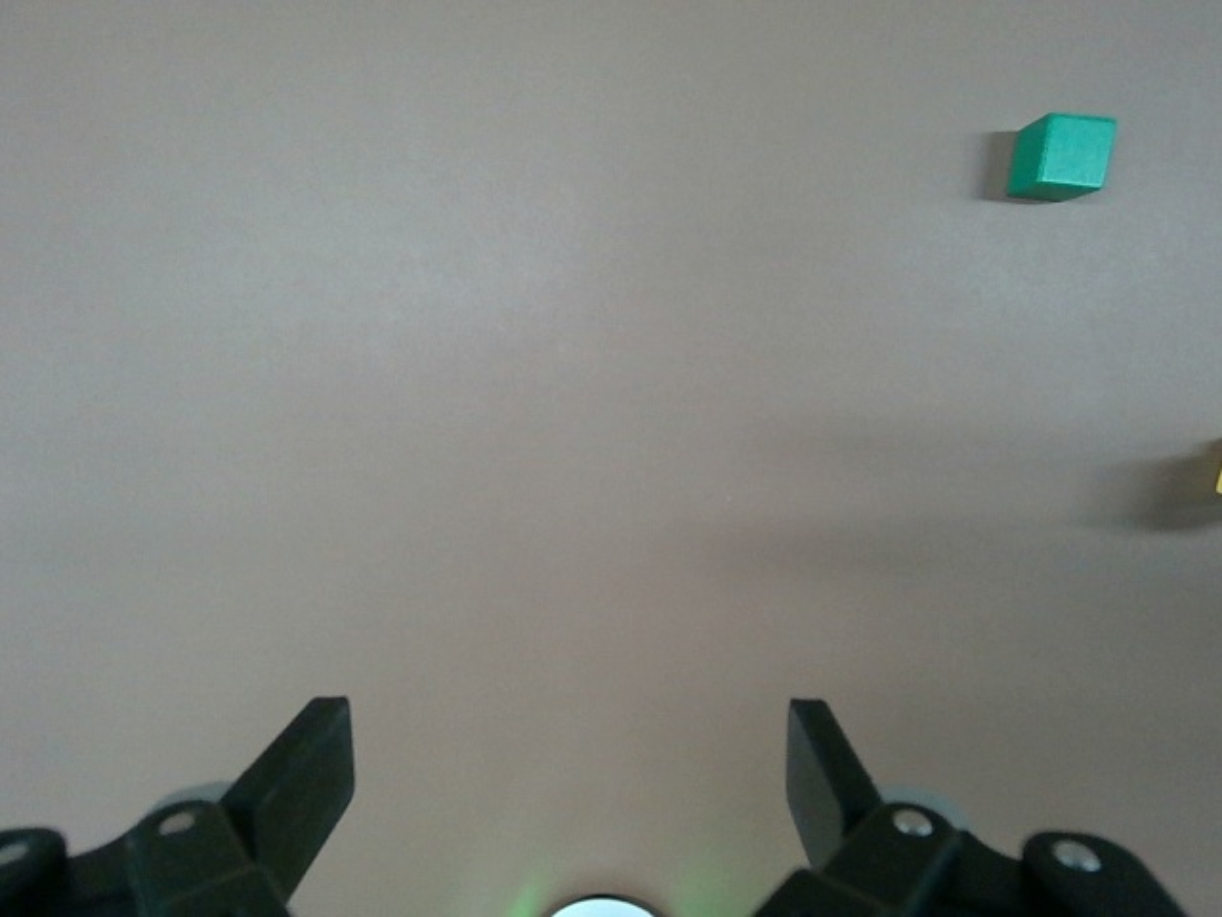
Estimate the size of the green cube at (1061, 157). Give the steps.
True span ≈ 6.1 cm
Edge pixels: (1057, 199), (1067, 114)
Span in pixels = √((1067 − 1057)² + (199 − 114)²) = 86 px
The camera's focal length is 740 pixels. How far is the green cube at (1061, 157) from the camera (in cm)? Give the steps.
Distance from the camera = focal length × true span / span in pixels = 740 × 6.1 / 86 = 52.5 cm
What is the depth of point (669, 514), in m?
0.651
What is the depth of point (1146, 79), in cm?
57.2
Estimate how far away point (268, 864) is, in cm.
12.1
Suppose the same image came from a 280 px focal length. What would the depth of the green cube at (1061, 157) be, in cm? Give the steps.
Distance from the camera = focal length × true span / span in pixels = 280 × 6.1 / 86 = 19.9 cm
